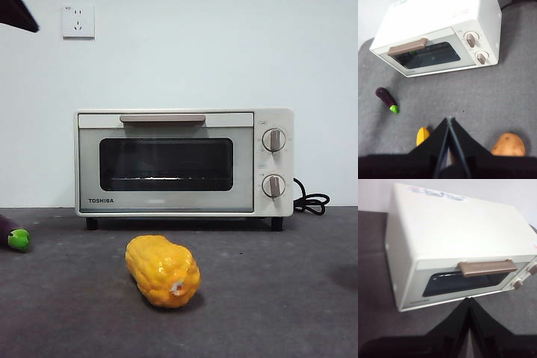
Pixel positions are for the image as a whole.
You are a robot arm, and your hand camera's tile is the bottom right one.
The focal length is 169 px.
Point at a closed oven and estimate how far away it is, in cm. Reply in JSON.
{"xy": [459, 235], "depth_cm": 32.4}
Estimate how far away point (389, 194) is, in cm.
54.2
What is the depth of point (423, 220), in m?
0.308
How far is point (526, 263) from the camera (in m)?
0.423
